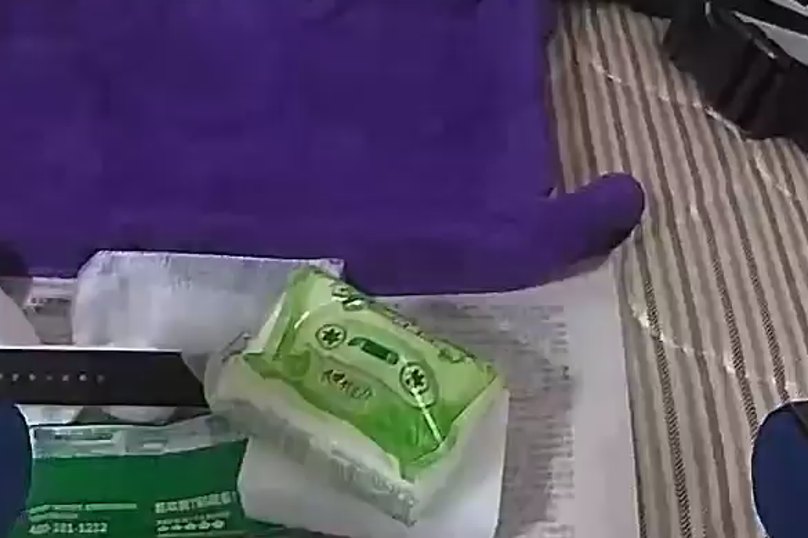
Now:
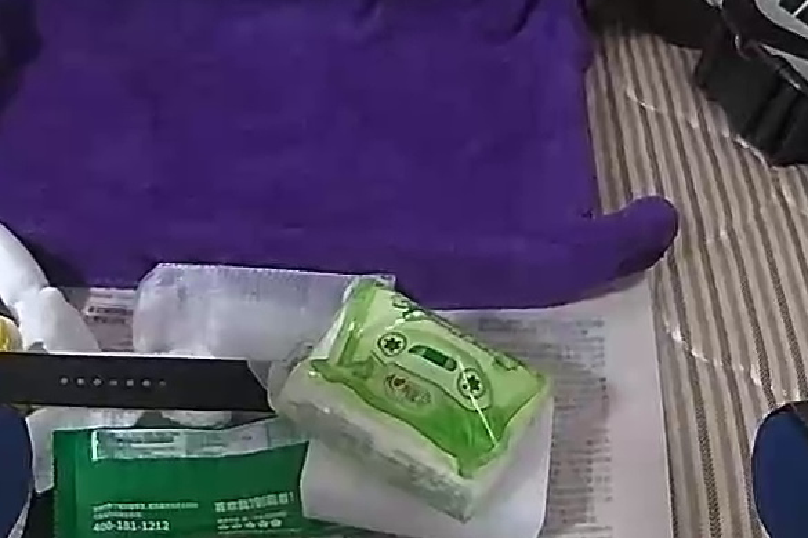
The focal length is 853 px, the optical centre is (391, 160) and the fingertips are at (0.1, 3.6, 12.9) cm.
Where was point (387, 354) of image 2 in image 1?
[325, 347]
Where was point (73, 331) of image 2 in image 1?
[11, 324]
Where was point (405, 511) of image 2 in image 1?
[349, 512]
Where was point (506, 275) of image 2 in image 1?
[461, 259]
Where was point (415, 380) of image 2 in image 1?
[355, 374]
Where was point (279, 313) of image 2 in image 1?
[221, 303]
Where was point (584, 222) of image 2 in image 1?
[546, 202]
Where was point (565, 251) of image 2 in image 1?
[526, 233]
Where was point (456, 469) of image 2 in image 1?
[398, 471]
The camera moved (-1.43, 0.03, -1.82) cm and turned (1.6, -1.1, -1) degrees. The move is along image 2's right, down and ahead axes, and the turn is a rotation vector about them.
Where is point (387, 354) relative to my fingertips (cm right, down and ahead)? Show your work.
Same point in image 1: (325, 347)
Lens distortion: small
With the camera's turn undone = (325, 347) rotated by (-1.6, 1.1, 1) degrees = (338, 371)
Shift in x = 338 - 387 = -49 px
Pixels from centre = 338 - 391 = -53 px
Depth = (focal length * move right - pixels from centre * move ahead) / shift = (853 * (-1.43) - (-53) * (-1.82)) / (-49) = (-1219.79 - 96.46) / (-49) = -1316.25 / (-49) = 26.9 cm
Right of the camera = (x - centre x) * depth / focal length = (387 - 391) * 26.9 / 853 = -0.1 cm
Down from the camera = (y - centre y) * depth / focal length = (354 - 160) * 26.9 / 853 = 6.1 cm
From the fingertips = (right, down, depth) - fingertips = (-0.1, 6.1, 26.9) - (0.1, 3.6, 12.9) = (-0.2, 2.5, 14.0) cm
Is that point where the fingertips would close? no
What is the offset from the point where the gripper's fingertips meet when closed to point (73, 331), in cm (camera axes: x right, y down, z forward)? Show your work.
Same point in image 1: (11, 324)
Lens distortion: too large to triangulate
Estimated depth: about 31.5 cm
Right of the camera: about -12.5 cm
Down from the camera: about 6.8 cm
From the fingertips = (right, down, depth) - fingertips = (-12.5, 6.8, 31.5) - (0.1, 3.6, 12.9) = (-12.6, 3.2, 18.6) cm
Is that point where the fingertips would close? no
